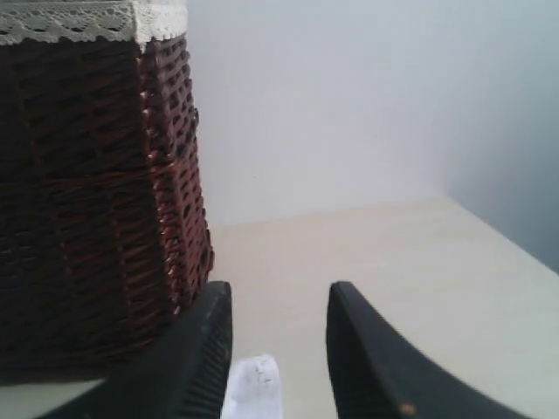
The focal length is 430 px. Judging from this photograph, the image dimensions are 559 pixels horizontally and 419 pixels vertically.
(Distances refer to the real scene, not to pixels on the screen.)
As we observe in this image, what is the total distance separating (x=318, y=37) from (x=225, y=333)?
533 mm

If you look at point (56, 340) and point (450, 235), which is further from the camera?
point (450, 235)

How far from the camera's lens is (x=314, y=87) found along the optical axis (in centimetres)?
60.4

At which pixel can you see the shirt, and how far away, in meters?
(254, 384), 0.382 meters

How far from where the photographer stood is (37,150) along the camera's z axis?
325mm

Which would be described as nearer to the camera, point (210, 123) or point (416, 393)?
point (416, 393)

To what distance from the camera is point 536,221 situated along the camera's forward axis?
77.1 centimetres

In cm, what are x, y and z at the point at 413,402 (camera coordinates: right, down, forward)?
(2.0, 3.1, 6.5)

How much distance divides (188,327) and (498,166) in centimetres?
72.9

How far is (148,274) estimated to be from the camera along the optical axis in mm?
381

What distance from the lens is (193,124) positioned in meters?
0.46

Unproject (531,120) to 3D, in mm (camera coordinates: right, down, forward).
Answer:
(398, -113, 683)

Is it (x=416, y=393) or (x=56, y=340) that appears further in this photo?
(x=56, y=340)

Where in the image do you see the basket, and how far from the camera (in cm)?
(88,175), 33.7 cm

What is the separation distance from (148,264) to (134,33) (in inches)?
7.47

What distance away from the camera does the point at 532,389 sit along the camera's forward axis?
1.218 ft

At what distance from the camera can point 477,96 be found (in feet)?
2.13

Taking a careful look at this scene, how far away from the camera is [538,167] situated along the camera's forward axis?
2.371 feet

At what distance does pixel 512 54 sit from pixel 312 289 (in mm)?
450
